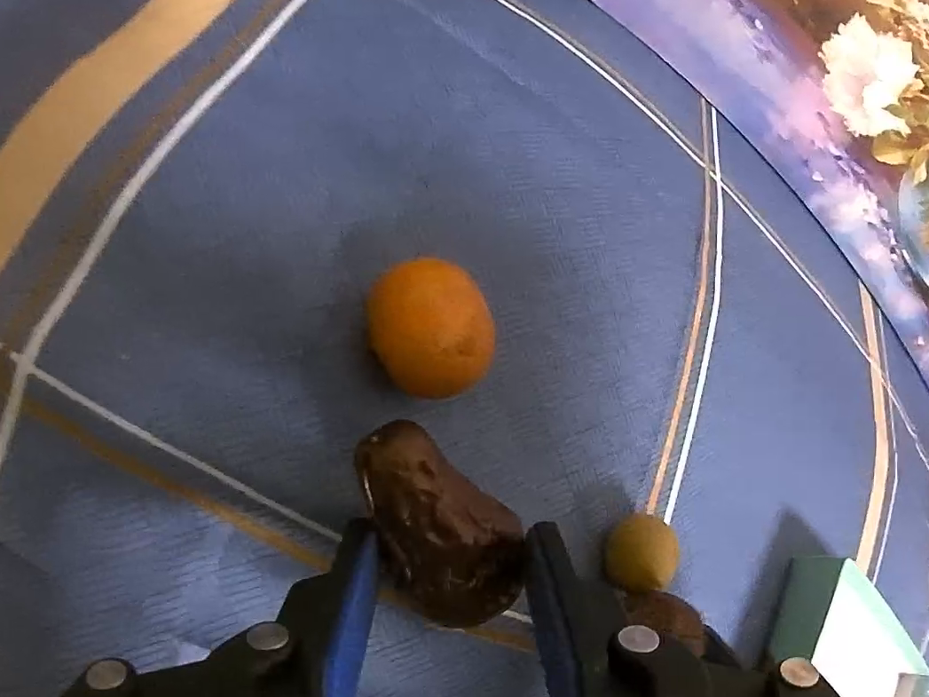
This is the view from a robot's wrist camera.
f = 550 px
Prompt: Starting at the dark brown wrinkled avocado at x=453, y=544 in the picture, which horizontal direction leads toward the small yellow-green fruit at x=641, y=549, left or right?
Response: Right.

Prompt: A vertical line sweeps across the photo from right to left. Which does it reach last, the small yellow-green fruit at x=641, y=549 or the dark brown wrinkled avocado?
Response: The dark brown wrinkled avocado.

